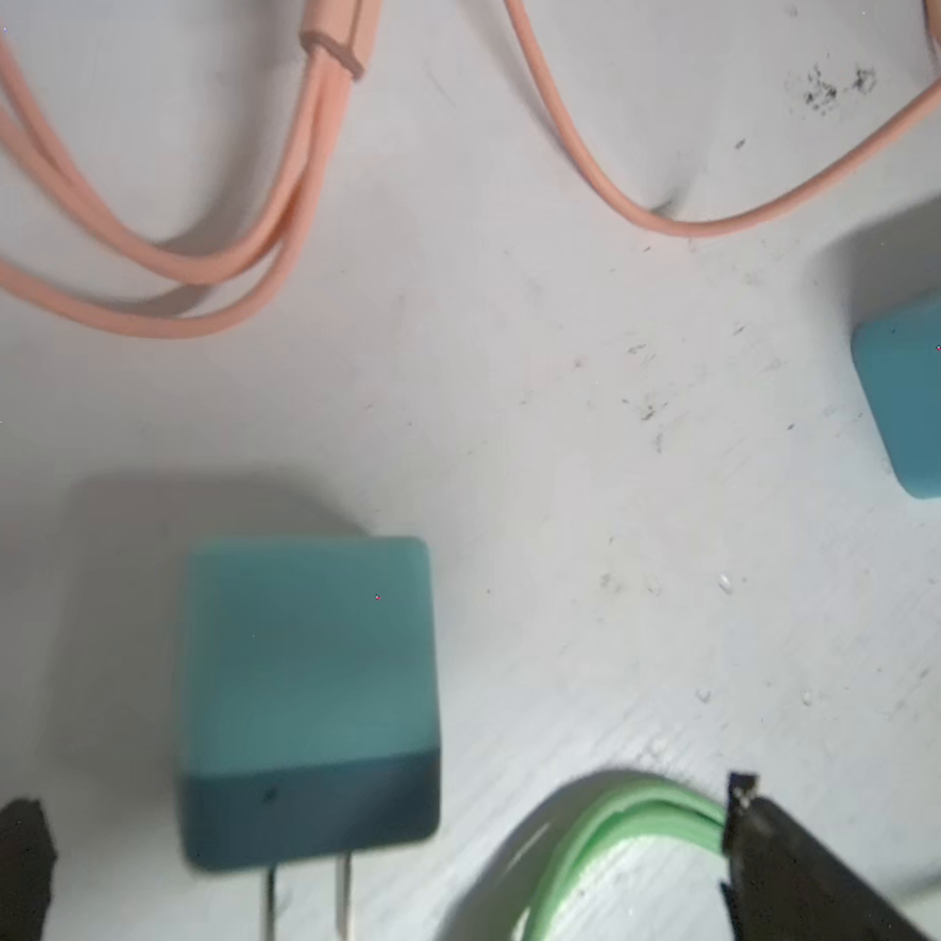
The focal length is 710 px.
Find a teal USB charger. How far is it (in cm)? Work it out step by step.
Pixel: (308, 662)
Endpoints: (180, 744), (440, 744)
Size in the image = 440 - 180 = 260 px
Actual size: about 4.1 cm
Depth = focal length * actual size / size in the image = 710 * 4.1 / 260 = 11.2 cm
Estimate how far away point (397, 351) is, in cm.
15.1
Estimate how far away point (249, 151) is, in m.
0.146
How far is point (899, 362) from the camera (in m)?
0.188
